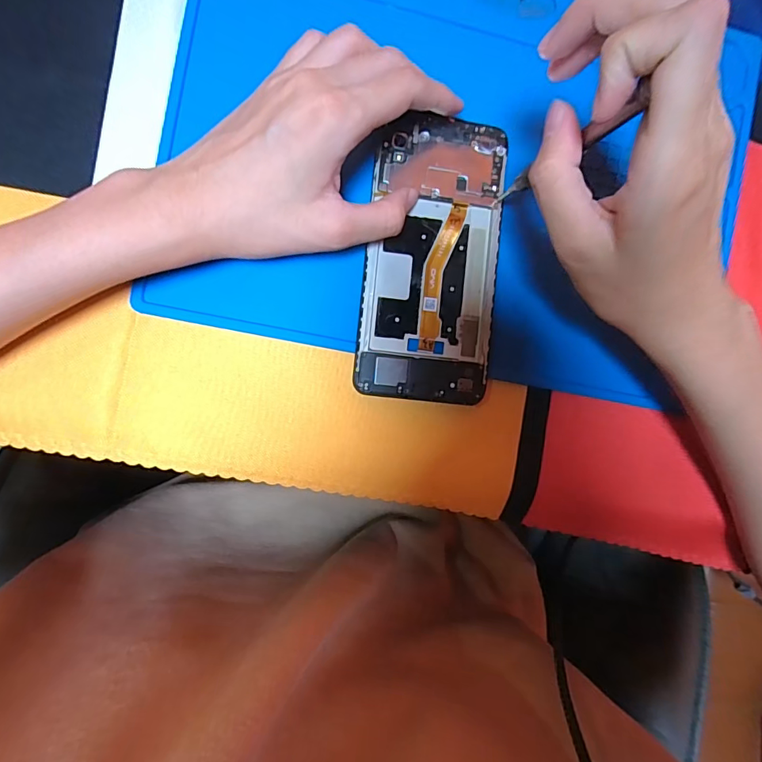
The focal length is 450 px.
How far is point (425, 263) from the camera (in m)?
0.238
